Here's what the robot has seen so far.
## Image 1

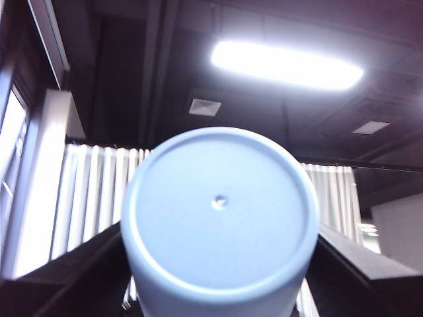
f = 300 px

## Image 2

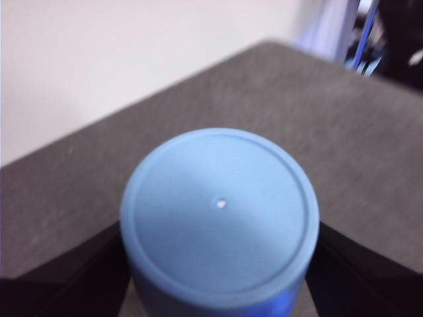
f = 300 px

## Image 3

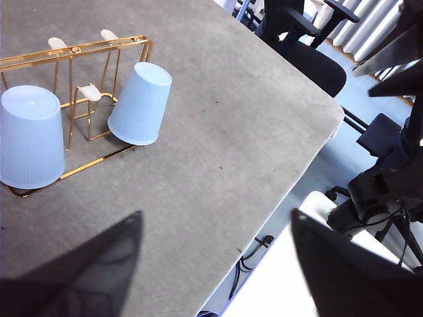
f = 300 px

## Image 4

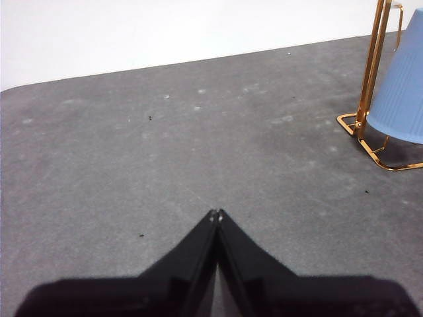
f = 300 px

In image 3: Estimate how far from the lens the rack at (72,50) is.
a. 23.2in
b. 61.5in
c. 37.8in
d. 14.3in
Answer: d
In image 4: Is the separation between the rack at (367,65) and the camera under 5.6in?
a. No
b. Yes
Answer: a
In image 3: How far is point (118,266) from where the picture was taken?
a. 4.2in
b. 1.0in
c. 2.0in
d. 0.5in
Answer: a
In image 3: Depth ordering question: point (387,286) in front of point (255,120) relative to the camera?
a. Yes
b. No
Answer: a
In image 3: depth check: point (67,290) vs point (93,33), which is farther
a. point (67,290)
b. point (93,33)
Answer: b
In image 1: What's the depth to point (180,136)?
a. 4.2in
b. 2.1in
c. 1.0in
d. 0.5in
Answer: a
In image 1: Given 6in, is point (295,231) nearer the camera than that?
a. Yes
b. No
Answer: a
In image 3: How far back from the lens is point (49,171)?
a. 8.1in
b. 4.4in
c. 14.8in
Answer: c
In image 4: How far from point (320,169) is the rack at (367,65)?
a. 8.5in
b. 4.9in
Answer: b
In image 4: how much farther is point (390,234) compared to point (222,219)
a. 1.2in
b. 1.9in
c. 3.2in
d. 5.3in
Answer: d
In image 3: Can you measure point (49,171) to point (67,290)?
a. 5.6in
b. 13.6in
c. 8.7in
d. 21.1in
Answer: b
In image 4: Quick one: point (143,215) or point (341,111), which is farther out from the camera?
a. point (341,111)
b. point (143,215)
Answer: a
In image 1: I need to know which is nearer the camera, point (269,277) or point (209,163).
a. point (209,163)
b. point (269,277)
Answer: b
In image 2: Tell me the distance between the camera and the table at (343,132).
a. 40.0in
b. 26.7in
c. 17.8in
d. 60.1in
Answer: b
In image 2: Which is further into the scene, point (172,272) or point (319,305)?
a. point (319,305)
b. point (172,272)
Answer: a
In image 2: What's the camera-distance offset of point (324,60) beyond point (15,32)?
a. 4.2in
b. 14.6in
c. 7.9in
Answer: b
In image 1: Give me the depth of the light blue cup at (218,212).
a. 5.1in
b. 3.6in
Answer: b
